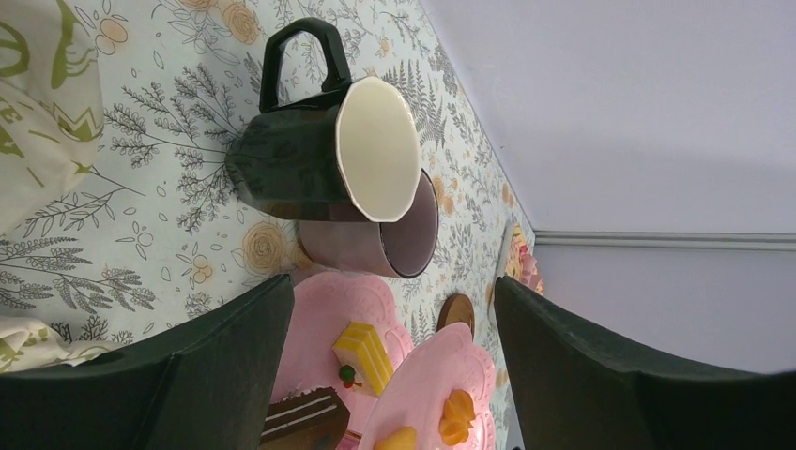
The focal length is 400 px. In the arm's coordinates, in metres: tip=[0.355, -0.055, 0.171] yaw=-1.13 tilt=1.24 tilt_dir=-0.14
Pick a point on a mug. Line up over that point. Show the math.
Mug: pixel (322, 161)
Going straight down, the gripper lands at: (159, 266)
Error right in the image ~ 0.027 m
Error up in the image ~ 0.055 m
Image right, in the arm's axes = (cos(yaw), sin(yaw)) = (cos(-1.13), sin(-1.13)) = (0.427, -0.904)
Image up, in the arm's axes = (-sin(yaw), cos(yaw)) = (0.904, 0.427)
Move = error right * image right + error up * image up = 0.027 * (0.427, -0.904) + 0.055 * (0.904, 0.427) = (0.061, -0.001) m
New position = tip + move = (0.355, -0.055) + (0.061, -0.001) = (0.416, -0.056) m
Distance to move = sqrt(0.061**2 + (-0.001)**2) = 0.061 m
Lined up already (within 0.02 m)? 0.061 >= 0.02, so no
